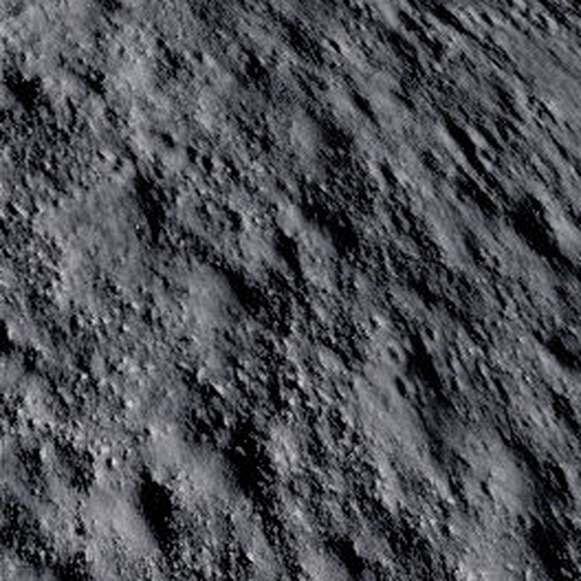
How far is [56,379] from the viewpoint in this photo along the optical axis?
6.74 metres

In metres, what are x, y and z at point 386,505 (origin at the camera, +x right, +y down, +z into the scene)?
(0.96, 2.31, 7.69)

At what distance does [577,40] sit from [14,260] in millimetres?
15910

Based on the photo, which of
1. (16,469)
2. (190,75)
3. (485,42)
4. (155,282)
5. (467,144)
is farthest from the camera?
(485,42)

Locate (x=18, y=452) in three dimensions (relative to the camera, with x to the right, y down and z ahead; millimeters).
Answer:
(-2530, 1504, 6127)

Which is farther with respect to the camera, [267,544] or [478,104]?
[478,104]

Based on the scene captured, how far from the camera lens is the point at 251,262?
9.01 metres

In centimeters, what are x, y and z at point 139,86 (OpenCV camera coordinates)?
(-226, -296, 1021)

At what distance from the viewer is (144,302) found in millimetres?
7818

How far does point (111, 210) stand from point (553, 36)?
44.9 ft

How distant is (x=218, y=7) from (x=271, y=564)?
31.8 ft

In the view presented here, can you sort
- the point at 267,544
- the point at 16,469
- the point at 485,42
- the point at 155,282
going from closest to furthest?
the point at 16,469 → the point at 267,544 → the point at 155,282 → the point at 485,42

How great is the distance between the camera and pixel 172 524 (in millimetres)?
6446

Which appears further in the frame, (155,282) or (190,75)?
(190,75)

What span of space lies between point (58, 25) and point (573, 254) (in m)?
8.78

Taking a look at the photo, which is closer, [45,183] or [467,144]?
[45,183]

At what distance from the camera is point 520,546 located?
26.8ft

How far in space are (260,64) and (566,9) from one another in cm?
1147

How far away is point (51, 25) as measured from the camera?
10225 mm

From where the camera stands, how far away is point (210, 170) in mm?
9754

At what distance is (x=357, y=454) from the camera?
7.92 meters

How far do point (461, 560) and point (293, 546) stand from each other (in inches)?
76.7

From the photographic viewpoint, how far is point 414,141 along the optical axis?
12.4 meters
